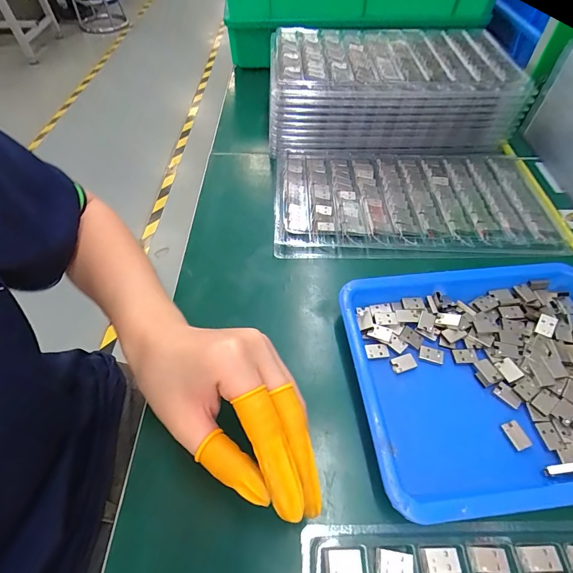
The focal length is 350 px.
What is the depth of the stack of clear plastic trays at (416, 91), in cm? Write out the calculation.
Edges: (269, 93), (533, 91)
Actual size ~ 35.5 cm
Size in pixels = sqrt((533 - 269)**2 + (93 - 91)**2) = 264 px
Depth = focal length * actual size / size in pixels = 350 * 35.5 / 264 = 47.1 cm
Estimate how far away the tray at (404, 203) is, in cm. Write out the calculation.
Edges: (273, 229), (559, 230)
Actual size ~ 32.0 cm
Size in pixels = sqrt((559 - 273)**2 + (230 - 229)**2) = 286 px
Depth = focal length * actual size / size in pixels = 350 * 32.0 / 286 = 39.2 cm
